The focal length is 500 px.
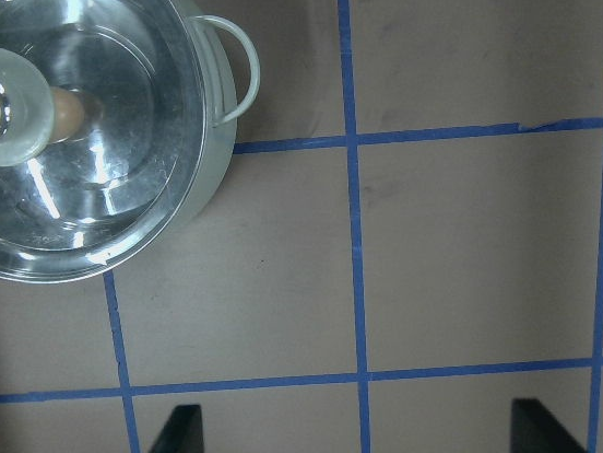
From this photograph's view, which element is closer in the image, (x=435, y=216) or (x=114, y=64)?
(x=114, y=64)

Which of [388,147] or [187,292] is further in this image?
[187,292]

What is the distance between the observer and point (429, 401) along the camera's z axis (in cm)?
51.2

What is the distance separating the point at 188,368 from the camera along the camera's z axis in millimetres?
515

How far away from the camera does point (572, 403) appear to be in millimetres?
507

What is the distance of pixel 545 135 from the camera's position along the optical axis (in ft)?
1.482

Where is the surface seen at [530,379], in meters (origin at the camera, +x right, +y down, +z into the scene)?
(0.231, 0.154, 0.503)

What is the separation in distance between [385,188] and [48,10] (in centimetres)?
31.4

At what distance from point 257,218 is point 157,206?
0.451 ft

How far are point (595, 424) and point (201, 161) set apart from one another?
47.7 cm

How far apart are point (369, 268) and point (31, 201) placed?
29.6cm

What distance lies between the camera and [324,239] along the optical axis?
1.576 feet

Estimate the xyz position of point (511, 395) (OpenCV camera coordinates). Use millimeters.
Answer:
(214, 172, 508)

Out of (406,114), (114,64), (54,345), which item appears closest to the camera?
(114,64)

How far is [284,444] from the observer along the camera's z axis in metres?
0.529

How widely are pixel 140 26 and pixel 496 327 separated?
41.8cm

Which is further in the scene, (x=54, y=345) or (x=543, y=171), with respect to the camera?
(x=54, y=345)

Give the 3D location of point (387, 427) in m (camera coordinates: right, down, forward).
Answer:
(0.089, 0.207, 0.520)

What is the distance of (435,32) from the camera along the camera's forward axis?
0.437 metres

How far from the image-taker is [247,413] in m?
0.523

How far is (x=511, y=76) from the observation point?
44.2cm

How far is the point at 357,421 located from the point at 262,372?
111 millimetres

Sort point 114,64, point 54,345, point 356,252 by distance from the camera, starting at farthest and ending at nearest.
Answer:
1. point 54,345
2. point 356,252
3. point 114,64
